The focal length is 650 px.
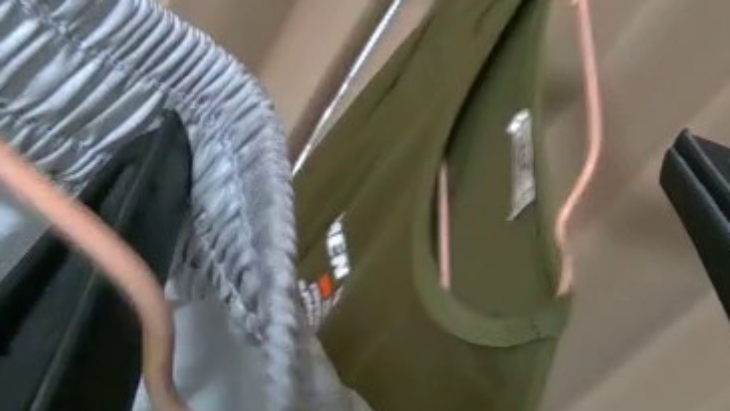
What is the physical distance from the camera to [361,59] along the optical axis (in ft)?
1.956

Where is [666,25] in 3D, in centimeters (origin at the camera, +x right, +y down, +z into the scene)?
(21.6, -12.9, 45.3)

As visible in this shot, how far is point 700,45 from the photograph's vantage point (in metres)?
0.449

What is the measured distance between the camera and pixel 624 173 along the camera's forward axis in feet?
1.694

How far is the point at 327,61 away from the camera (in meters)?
0.613

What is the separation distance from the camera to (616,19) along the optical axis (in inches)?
18.40

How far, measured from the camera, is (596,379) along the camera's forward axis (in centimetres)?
61.6

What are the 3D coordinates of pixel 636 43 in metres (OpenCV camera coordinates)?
(0.200, -0.119, 0.468)

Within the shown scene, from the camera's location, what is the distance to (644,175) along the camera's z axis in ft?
1.682

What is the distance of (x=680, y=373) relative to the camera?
573 millimetres

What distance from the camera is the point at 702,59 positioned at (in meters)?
0.452
